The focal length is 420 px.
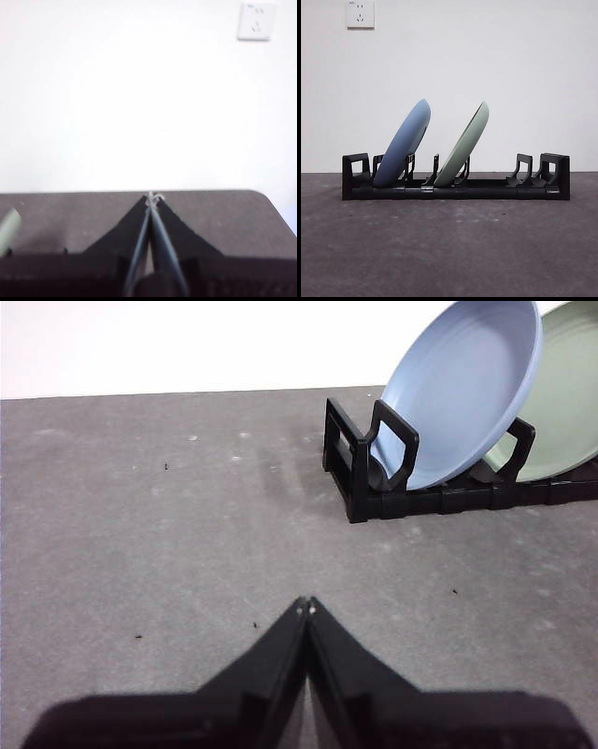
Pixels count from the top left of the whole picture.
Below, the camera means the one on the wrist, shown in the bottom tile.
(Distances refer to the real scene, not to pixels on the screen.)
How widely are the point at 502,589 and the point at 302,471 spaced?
23.7cm

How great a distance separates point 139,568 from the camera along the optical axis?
318 mm

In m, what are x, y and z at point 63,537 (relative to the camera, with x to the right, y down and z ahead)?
(-0.198, 0.010, 0.348)

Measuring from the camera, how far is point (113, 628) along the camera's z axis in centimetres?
27.1

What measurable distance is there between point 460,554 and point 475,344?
0.670 ft

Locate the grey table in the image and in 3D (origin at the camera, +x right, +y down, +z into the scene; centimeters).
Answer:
(168,545), at (-11.1, 1.6, 34.4)

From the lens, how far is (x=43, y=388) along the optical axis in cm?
64.1

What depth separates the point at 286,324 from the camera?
2.185ft

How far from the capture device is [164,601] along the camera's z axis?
0.956 ft

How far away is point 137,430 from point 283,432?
0.19m

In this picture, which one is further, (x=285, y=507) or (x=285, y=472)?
(x=285, y=472)

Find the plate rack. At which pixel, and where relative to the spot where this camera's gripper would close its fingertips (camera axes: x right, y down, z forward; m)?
(439, 497), offset (0.122, -0.053, 0.254)

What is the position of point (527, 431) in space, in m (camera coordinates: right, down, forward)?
(0.197, -0.085, 0.381)

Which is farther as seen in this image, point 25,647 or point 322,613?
point 25,647

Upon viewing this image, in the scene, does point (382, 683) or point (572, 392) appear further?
point (572, 392)

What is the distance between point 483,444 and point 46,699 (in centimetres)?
32.5

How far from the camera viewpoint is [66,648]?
10.11 inches

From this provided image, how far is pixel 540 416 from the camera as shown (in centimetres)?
43.2

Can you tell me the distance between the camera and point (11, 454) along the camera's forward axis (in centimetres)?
47.6
